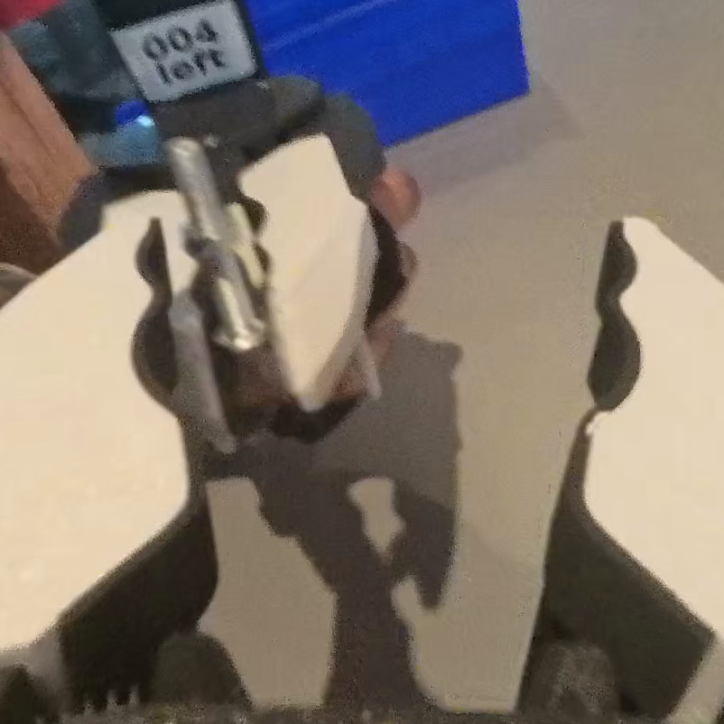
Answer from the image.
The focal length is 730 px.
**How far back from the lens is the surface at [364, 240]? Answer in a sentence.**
From where the picture was taken, the surface at [364, 240] is about 16.7 centimetres away.

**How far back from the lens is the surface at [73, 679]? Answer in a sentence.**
From where the picture was taken, the surface at [73, 679] is about 6.8 centimetres away.

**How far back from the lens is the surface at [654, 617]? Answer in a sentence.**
From where the picture was taken, the surface at [654, 617] is about 6.7 centimetres away.

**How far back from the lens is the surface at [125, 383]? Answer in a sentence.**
From where the picture was taken, the surface at [125, 383] is about 8.8 centimetres away.

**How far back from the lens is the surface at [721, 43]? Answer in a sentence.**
From where the picture was taken, the surface at [721, 43] is about 44.8 centimetres away.

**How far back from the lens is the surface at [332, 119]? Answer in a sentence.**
From where the picture was taken, the surface at [332, 119] is about 21.0 centimetres away.

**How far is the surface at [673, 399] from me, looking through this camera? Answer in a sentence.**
The distance between the camera and the surface at [673, 399] comes out to 8.5 centimetres.

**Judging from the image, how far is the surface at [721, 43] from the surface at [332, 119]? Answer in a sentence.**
As the crow flies, the surface at [721, 43] to the surface at [332, 119] is 37.0 centimetres.

